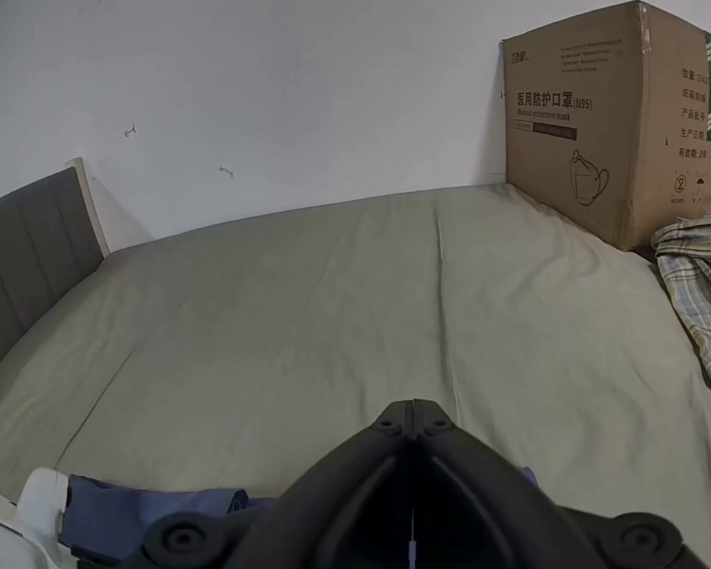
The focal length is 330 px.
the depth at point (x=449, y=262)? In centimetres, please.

It's 56.0 cm away.

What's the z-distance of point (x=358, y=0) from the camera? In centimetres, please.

Its depth is about 74.3 cm.

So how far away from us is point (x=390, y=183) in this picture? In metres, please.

About 1.025 m from the camera.

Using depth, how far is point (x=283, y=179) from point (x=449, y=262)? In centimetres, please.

The distance is about 66.4 cm.

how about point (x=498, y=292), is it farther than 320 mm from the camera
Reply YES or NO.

YES

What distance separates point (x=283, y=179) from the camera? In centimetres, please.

Its depth is about 100.6 cm.

